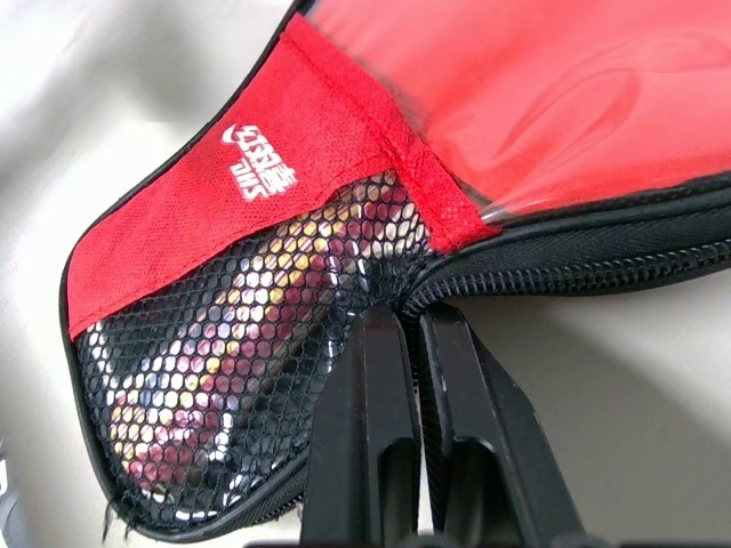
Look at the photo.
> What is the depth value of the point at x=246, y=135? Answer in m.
Approximately 0.133 meters.
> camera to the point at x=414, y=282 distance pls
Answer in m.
0.089 meters or so.
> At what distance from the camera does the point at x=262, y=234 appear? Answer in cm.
About 11.6 centimeters from the camera.
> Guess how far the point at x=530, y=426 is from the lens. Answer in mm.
The camera is 64 millimeters from the point at x=530, y=426.
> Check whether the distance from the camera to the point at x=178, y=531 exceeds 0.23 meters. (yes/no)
no
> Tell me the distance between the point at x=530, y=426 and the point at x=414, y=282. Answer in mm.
35 millimeters or so.
